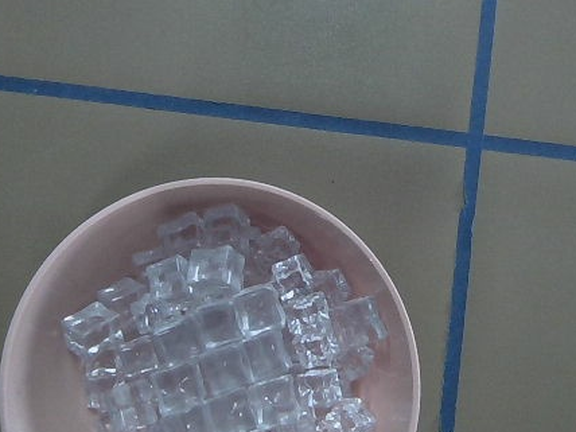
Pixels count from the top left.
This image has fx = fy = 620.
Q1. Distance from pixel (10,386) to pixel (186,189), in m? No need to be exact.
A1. 0.13 metres

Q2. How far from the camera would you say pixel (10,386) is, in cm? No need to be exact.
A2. 30 centimetres

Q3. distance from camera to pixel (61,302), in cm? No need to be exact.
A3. 33 centimetres

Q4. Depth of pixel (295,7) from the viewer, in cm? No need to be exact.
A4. 42 centimetres

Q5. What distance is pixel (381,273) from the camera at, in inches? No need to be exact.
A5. 12 inches

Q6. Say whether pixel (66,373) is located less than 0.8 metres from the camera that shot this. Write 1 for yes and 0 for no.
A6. 1

